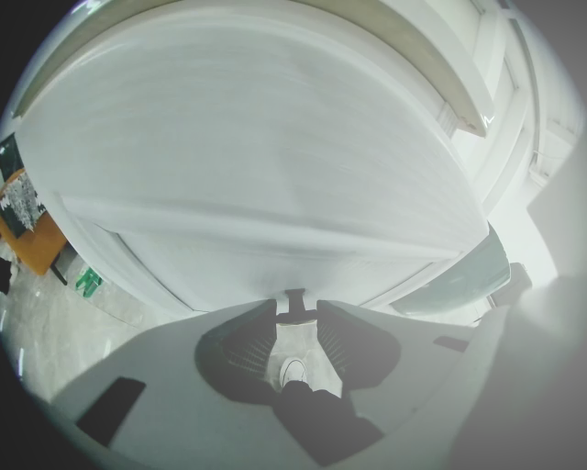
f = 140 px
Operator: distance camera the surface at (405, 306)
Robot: It's roughly 0.715 metres from the lens.
